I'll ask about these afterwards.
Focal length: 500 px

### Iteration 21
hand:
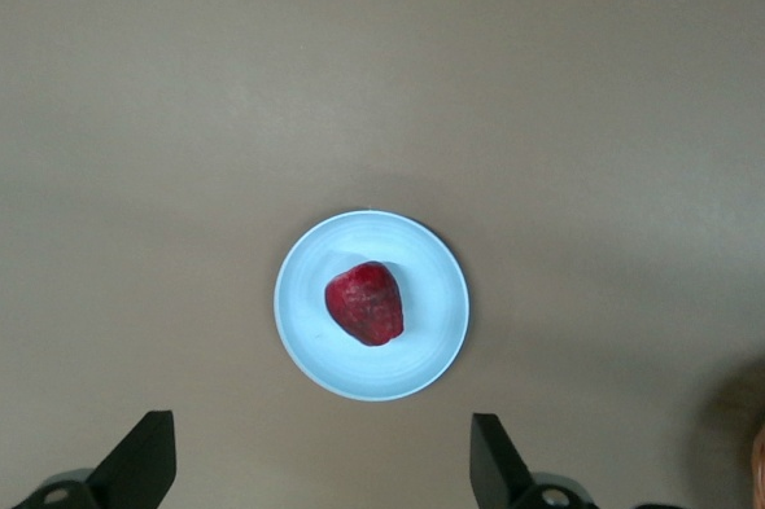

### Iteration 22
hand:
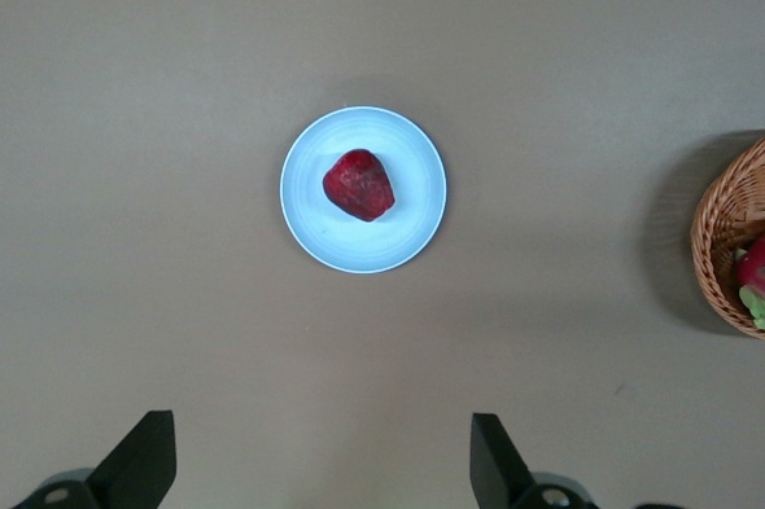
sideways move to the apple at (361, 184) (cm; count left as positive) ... -1.7
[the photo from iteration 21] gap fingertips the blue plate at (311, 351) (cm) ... 38.0
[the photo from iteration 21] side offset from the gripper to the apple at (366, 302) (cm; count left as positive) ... -2.1
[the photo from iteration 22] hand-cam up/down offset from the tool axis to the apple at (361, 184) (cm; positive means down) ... -10.3
